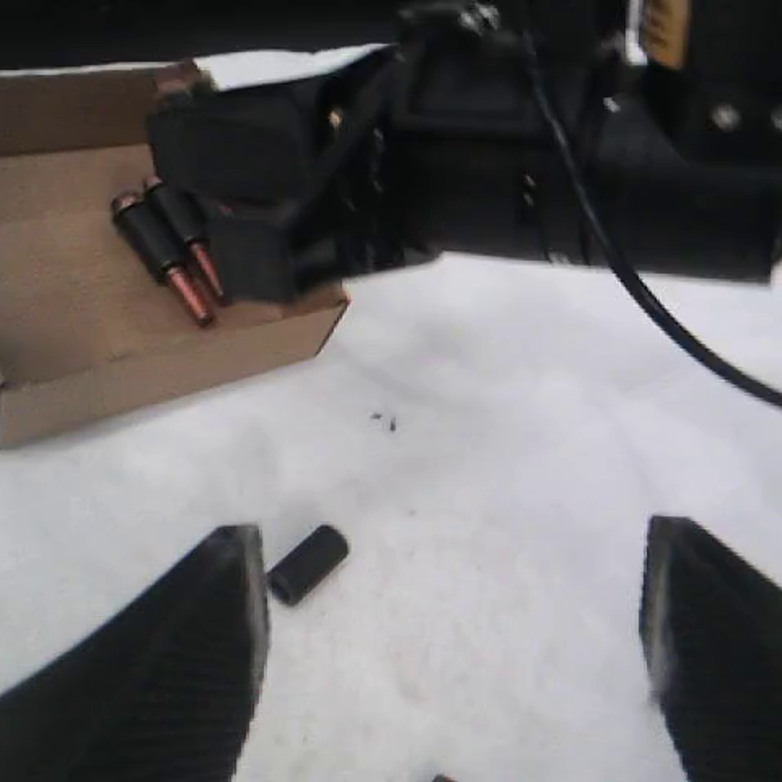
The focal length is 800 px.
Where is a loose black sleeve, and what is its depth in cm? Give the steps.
Pixel: (307, 564)
Edges: (293, 548), (321, 580)
Size in pixels = √((321 − 293)² + (580 − 548)²) = 43 px
Actual size ≈ 1.7 cm
Depth = focal length × actual size / size in pixels = 800 × 1.7 / 43 = 31.6 cm
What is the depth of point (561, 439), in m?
0.440
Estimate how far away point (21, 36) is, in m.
0.426
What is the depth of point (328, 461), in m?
0.371
